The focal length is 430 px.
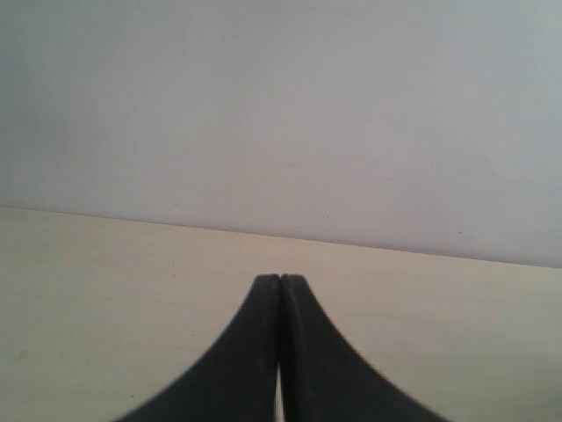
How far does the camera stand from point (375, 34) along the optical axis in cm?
62.2

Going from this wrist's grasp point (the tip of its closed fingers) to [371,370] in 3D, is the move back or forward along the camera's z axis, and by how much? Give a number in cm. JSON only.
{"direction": "back", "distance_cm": 4.6}

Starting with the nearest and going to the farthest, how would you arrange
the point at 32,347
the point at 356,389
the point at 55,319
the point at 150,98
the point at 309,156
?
1. the point at 356,389
2. the point at 32,347
3. the point at 55,319
4. the point at 150,98
5. the point at 309,156

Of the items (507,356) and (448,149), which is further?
(448,149)

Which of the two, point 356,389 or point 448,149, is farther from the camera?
point 448,149

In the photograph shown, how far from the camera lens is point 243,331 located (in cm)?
8.5

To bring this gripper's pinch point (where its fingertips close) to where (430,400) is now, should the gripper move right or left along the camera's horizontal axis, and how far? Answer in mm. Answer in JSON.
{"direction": "right", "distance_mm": 146}

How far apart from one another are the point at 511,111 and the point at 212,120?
1.546ft

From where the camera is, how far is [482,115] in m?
0.690

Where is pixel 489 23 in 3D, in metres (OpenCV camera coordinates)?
(0.305, -0.243, 0.633)

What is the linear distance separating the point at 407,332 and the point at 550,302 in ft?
0.953

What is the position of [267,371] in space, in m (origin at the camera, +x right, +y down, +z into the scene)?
(-0.002, 0.030, 0.073)

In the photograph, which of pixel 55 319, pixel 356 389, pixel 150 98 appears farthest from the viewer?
pixel 150 98

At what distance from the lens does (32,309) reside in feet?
1.493

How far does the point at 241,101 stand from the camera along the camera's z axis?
641mm

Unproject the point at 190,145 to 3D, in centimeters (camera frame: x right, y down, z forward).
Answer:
(-13.6, -7.0, 66.0)

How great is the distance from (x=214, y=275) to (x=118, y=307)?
0.132m

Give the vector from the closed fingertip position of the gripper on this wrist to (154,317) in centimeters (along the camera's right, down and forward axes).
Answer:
(-13.7, 10.6, 35.5)

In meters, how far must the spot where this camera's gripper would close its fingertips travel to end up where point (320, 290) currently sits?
0.477

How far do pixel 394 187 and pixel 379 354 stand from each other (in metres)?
0.321

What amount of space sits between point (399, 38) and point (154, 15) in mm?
342

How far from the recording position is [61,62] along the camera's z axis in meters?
0.598

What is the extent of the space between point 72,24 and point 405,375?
59.2cm

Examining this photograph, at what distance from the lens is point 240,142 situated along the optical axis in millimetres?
667

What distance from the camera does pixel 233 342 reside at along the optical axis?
82 millimetres

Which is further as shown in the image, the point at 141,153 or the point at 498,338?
the point at 141,153

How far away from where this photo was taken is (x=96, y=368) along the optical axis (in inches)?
15.53
